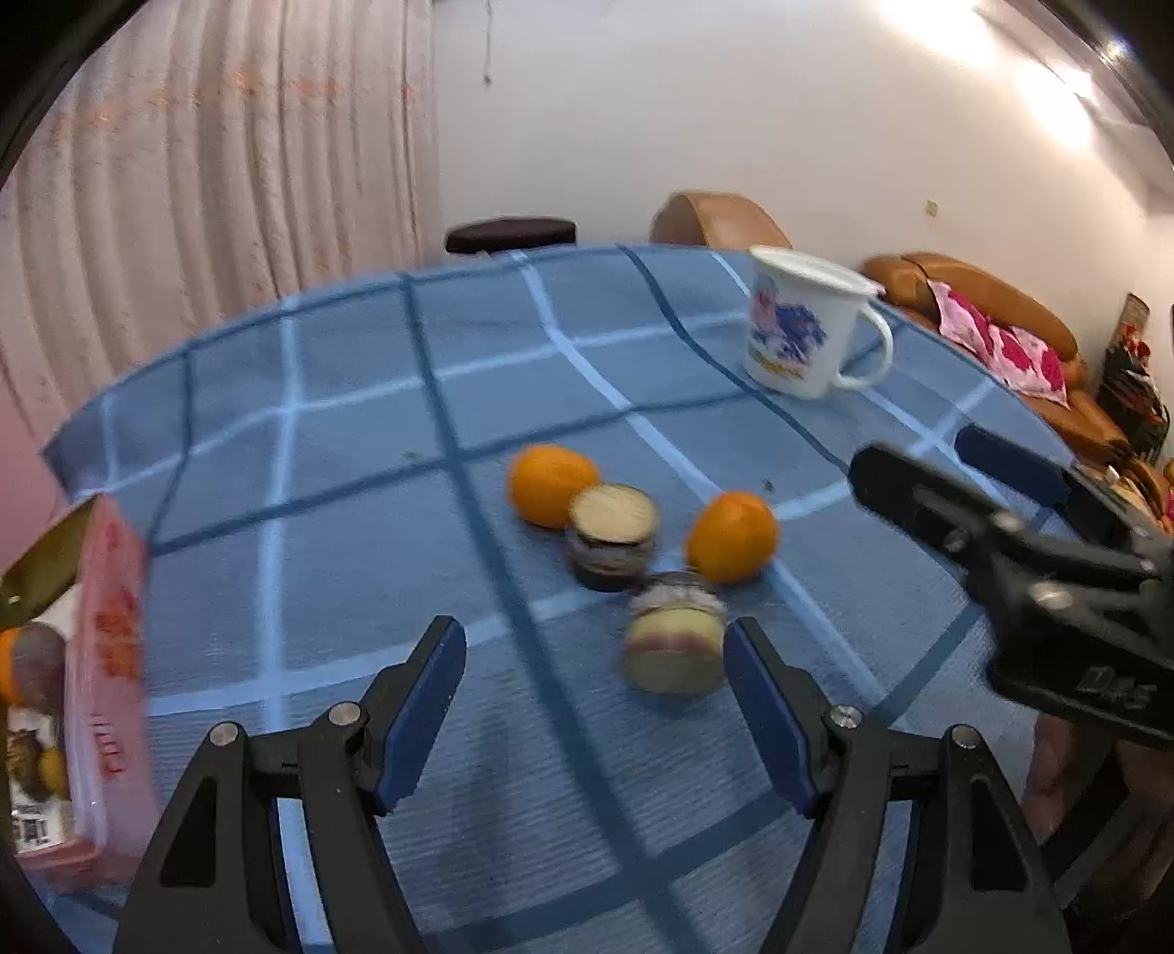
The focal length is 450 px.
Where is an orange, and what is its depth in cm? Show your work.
Location: (548, 475)
Edge pixels: (521, 516), (572, 451)
Span in pixels = √((572 - 521)² + (516 - 451)²) = 83 px
Physical span ≈ 3.5 cm
Distance = focal length × physical span / span in pixels = 450 × 3.5 / 83 = 19.0 cm
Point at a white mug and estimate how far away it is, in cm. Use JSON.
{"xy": [808, 303], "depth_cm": 25.2}
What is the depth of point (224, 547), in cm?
17.9
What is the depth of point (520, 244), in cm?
171.3
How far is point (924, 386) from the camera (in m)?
0.283
